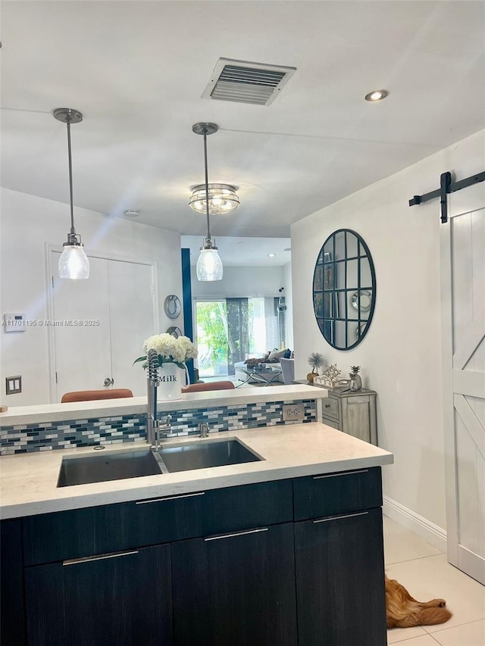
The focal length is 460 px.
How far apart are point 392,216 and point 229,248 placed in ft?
17.1

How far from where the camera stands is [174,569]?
1645 mm

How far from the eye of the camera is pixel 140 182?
3357 mm

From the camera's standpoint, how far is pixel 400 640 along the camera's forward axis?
7.20 feet

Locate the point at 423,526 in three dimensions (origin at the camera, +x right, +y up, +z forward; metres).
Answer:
(1.22, -1.37, 3.12)

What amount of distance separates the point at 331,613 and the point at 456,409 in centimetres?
145

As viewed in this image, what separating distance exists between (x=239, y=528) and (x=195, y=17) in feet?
5.88

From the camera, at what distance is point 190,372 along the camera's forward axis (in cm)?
625

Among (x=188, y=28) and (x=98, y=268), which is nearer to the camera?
(x=188, y=28)

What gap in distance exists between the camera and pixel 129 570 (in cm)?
159

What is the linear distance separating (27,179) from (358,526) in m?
3.02

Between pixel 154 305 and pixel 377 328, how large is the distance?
8.30ft

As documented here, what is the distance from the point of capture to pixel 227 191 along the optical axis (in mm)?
3504

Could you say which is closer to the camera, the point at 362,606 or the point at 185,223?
the point at 362,606

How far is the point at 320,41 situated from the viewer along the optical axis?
1680 mm

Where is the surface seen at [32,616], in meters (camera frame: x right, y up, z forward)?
(-0.69, -0.96, 1.51)

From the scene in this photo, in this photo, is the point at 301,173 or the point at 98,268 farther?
the point at 98,268

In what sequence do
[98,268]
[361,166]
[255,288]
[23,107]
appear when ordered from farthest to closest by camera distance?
[255,288], [98,268], [361,166], [23,107]

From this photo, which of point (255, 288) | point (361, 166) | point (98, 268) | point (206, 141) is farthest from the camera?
point (255, 288)

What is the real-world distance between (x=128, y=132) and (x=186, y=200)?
1.47 metres

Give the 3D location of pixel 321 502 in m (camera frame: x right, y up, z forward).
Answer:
(0.31, -0.71, 1.83)

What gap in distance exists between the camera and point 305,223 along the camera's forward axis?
4.76 m

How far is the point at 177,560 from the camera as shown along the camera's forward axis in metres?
1.65
